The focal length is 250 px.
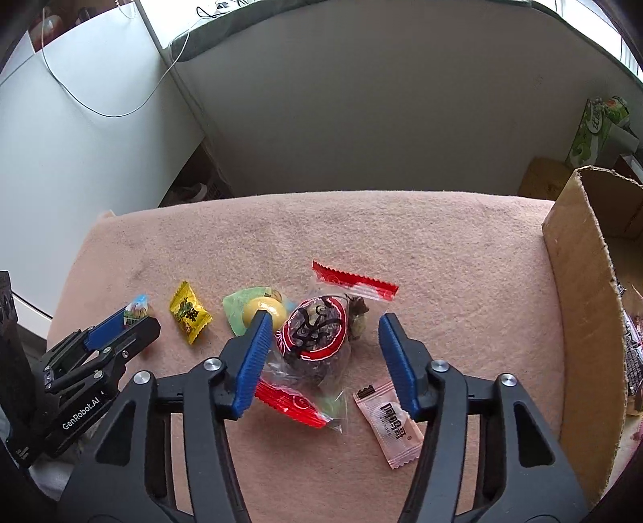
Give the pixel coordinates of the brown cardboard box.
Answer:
(579,290)

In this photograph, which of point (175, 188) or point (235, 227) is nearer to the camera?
point (235, 227)

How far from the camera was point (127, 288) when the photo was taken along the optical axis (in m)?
0.19

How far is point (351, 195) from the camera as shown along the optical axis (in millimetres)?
185

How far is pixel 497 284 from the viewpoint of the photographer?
124 mm

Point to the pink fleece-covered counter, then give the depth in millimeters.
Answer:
(442,250), 145 millimeters

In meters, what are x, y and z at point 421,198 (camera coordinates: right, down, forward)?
(0.072, -0.041, 0.169)

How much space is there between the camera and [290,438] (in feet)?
0.35

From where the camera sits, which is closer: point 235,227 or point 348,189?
point 235,227

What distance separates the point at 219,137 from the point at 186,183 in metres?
0.18

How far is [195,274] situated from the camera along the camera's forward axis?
0.586ft

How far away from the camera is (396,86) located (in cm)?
43.7

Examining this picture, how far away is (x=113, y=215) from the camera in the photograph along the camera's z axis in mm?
338

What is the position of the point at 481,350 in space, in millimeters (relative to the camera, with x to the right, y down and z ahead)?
(87, 53, 109)

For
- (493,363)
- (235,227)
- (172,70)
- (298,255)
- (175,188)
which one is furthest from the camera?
(175,188)

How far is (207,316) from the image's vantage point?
14.7 cm

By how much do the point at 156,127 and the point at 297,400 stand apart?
64.5 cm

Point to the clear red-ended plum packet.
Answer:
(318, 334)

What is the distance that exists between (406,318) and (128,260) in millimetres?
276

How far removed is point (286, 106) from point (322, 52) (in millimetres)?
167
